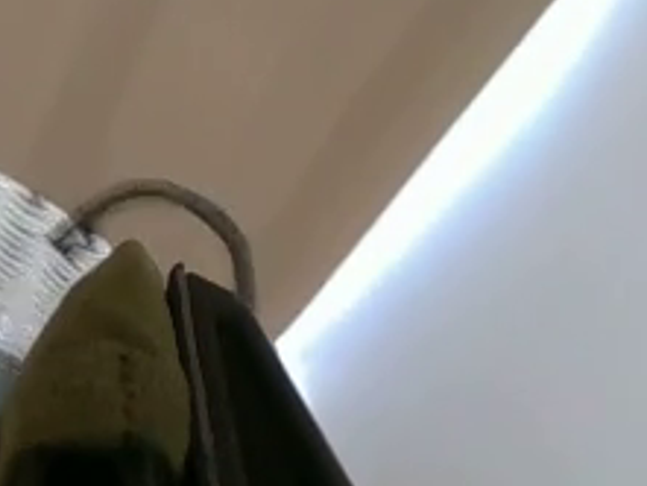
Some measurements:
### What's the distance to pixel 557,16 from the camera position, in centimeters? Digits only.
91.9

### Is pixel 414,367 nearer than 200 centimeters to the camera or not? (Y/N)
Y

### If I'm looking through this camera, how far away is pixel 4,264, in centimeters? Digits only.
61.6

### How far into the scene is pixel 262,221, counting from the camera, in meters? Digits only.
1.107

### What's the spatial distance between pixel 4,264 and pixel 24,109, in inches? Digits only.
13.6

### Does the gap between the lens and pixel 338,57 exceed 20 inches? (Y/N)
Y

